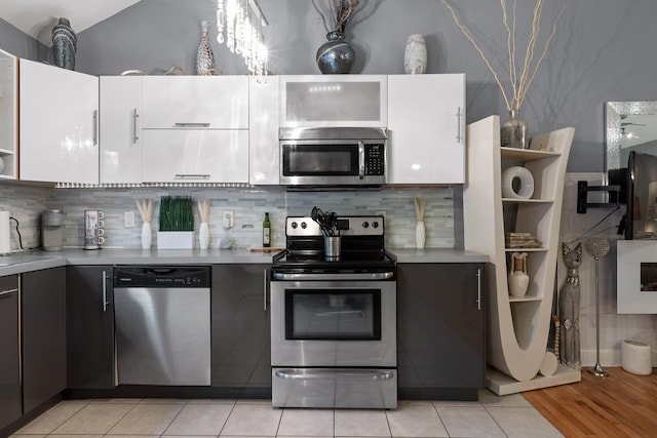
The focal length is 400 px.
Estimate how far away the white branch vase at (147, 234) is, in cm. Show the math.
Endpoints: (146, 221), (146, 249)
Real span ~ 21.1 cm
Span in the image = 249 - 221 = 28 px
Depth = focal length * real span / span in the image = 400 * 21.1 / 28 = 301.4 cm
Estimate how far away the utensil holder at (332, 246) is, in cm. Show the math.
Endpoints: (332, 235), (332, 260)
Real span ~ 16.1 cm
Span in the image = 260 - 235 = 25 px
Depth = focal length * real span / span in the image = 400 * 16.1 / 25 = 257.6 cm
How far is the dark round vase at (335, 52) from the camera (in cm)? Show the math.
Endpoints: (335, 30), (335, 74)
Real span ~ 30.8 cm
Span in the image = 74 - 30 = 44 px
Depth = focal length * real span / span in the image = 400 * 30.8 / 44 = 280.0 cm
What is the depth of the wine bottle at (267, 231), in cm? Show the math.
Endpoints: (266, 212), (266, 247)
Real span ~ 26.3 cm
Span in the image = 247 - 212 = 35 px
Depth = focal length * real span / span in the image = 400 * 26.3 / 35 = 300.6 cm
